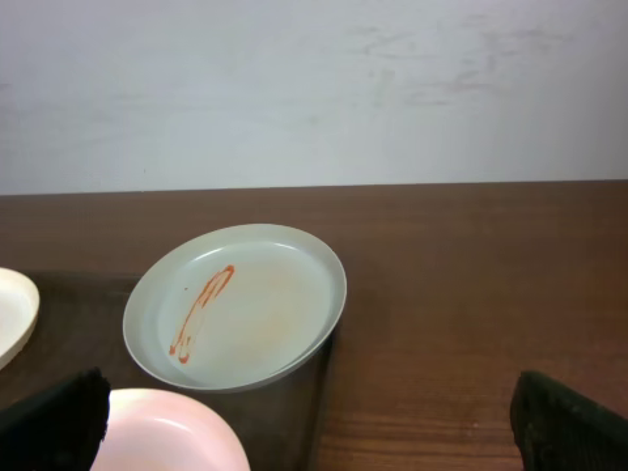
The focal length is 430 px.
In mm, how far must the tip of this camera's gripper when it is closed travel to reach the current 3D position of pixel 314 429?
203

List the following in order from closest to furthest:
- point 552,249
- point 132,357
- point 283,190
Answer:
1. point 132,357
2. point 552,249
3. point 283,190

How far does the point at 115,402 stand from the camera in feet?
0.922

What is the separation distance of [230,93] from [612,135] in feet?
1.639

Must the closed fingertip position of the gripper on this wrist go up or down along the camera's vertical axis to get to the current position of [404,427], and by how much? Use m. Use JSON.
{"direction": "down", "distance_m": 0.089}

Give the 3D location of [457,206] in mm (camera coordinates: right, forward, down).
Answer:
(180, 537, -37)

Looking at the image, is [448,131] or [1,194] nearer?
[448,131]

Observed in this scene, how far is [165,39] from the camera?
0.545m

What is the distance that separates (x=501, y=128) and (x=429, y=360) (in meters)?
0.367

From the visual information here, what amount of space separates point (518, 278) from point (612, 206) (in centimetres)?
21.1

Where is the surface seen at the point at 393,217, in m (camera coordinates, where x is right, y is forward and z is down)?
(0.097, 0.522, -0.022)

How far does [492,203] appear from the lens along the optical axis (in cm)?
53.7

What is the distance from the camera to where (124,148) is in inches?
24.79

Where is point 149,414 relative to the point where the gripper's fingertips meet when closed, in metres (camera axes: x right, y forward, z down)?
(-0.107, 0.183, 0.084)

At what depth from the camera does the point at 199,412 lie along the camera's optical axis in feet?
0.889

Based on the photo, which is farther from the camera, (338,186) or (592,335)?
(338,186)

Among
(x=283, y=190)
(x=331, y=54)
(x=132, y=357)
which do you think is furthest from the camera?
(x=283, y=190)

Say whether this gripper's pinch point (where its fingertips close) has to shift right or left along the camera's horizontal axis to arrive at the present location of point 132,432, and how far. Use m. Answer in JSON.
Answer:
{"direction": "left", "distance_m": 0.117}

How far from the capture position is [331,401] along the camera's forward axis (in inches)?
11.61

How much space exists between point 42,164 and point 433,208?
0.597 meters

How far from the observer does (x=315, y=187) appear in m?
0.624

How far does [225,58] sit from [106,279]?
1.031ft

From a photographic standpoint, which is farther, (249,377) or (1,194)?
(1,194)

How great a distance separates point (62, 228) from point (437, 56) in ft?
1.764

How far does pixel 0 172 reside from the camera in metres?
0.675

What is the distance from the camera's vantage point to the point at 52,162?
0.655m

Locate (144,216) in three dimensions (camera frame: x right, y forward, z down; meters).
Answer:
(-0.234, 0.582, -0.026)
